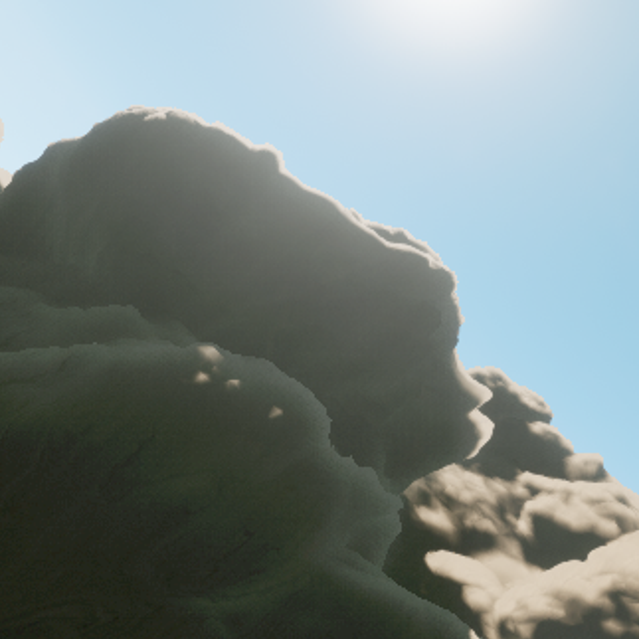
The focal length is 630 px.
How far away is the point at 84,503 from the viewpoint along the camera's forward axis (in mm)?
32340

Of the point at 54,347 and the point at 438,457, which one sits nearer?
the point at 54,347

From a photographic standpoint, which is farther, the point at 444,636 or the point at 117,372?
the point at 444,636

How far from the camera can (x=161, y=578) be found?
33.2 meters

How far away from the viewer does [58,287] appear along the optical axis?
52900 mm

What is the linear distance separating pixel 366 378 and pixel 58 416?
3156cm

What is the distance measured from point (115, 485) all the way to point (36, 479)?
3.25 metres

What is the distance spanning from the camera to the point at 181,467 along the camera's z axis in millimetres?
33789

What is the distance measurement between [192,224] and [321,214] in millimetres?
10512

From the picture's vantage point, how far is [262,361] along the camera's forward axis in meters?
42.4

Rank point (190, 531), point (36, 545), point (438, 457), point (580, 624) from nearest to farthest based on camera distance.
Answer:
point (36, 545) < point (190, 531) < point (438, 457) < point (580, 624)

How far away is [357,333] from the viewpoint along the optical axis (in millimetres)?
56005

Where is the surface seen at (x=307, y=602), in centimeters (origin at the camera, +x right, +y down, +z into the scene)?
(-24, 1460, 3660)

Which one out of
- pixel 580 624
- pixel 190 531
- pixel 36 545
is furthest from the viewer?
pixel 580 624

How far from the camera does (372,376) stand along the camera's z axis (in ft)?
192

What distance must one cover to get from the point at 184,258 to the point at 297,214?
9.82 m

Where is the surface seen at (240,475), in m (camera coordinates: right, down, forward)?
(-3.80, 7.91, 36.09)

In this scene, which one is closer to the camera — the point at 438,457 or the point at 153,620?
the point at 153,620

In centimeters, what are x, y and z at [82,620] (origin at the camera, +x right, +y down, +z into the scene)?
(-1089, 1406, 3565)

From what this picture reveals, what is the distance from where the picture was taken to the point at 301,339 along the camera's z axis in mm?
51666

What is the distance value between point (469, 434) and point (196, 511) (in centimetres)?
4191

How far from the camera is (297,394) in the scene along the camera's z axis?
3780 centimetres

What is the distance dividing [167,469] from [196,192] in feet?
92.8
